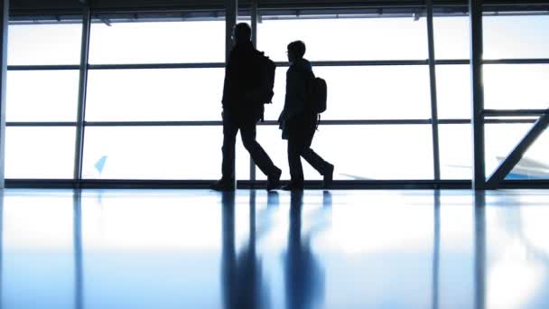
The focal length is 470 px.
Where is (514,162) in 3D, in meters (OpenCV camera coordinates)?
(2.40, 0.08, 4.67)

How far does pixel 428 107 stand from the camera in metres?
6.78

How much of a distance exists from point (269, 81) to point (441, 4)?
4.86m

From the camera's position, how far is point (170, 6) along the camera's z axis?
7.27 meters

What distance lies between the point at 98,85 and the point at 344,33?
12.8 feet

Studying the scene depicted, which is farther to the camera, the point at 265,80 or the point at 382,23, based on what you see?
the point at 382,23

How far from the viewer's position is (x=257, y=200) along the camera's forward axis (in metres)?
2.79

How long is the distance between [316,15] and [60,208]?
20.5 feet

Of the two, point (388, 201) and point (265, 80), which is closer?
point (388, 201)

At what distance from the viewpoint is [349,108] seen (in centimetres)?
679

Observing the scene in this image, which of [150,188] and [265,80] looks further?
[150,188]

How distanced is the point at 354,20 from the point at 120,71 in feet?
12.3

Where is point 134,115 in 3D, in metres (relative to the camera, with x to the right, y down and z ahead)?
(-2.03, -0.57, 6.80)

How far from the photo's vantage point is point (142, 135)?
685 cm

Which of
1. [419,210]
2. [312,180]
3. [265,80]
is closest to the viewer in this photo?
[419,210]

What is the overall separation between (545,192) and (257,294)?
448cm

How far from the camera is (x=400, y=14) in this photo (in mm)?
7473

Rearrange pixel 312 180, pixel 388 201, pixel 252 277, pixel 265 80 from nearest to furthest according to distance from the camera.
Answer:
pixel 252 277, pixel 388 201, pixel 265 80, pixel 312 180

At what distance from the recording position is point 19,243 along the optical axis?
916mm

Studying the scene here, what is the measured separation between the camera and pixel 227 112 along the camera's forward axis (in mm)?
3734

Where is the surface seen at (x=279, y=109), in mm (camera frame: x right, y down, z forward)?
(74, -669, 6973)

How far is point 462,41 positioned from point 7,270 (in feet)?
25.2

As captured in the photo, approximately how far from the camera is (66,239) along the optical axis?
97 centimetres
